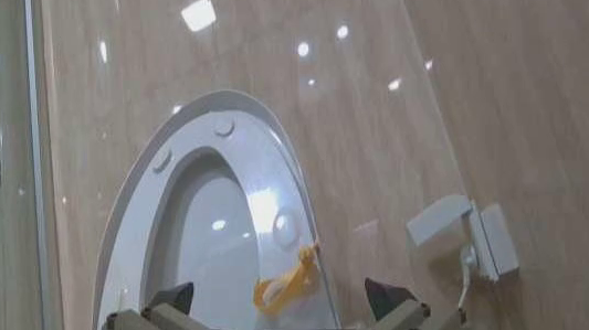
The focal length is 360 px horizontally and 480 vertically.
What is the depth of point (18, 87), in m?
1.095
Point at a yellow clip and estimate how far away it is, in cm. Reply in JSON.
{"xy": [277, 293], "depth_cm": 44.2}
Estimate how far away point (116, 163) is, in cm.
97.9
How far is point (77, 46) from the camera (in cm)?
109.2
